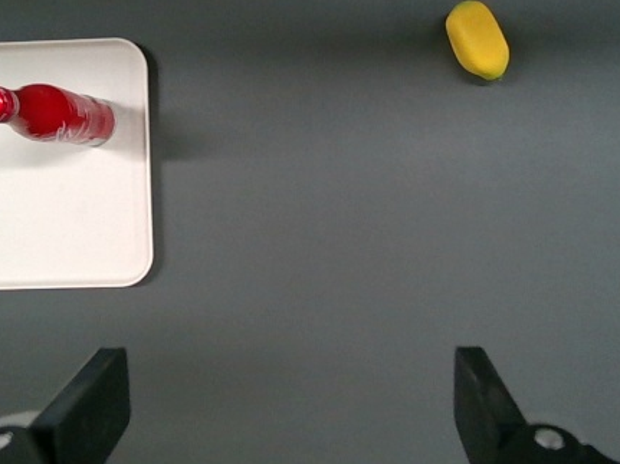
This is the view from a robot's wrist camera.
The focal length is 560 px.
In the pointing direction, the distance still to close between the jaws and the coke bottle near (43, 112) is 0.322m.
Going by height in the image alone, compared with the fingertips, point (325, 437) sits lower.
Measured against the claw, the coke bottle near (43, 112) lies left.
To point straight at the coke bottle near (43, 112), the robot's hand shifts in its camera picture up.
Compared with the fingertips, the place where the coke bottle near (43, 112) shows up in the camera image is higher.
